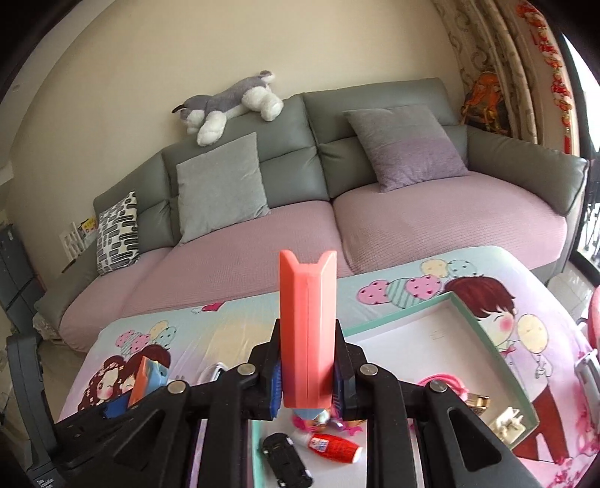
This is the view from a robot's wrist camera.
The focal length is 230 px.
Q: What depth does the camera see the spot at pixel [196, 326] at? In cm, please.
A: 42.7 centimetres
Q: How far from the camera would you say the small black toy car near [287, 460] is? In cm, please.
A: 17.2 centimetres
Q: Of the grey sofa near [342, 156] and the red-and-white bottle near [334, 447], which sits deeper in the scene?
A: The grey sofa
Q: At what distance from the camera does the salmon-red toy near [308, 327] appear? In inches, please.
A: 3.2 inches
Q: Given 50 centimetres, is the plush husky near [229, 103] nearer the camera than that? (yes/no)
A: No
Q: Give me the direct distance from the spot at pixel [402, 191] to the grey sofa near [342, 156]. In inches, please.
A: 12.5 inches
